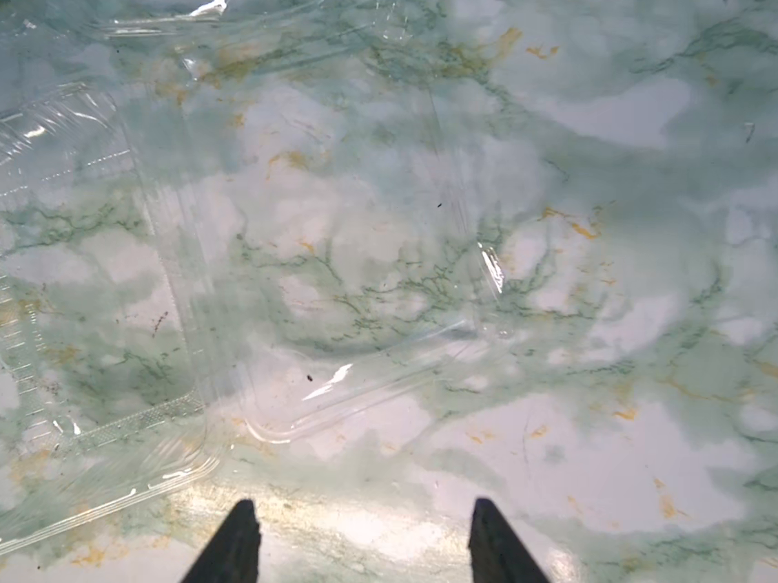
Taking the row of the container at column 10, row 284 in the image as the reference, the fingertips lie below it.
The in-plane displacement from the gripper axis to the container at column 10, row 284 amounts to 7.5 inches to the left and 1.4 inches down.
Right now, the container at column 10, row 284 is 9.9 inches from the gripper tips.
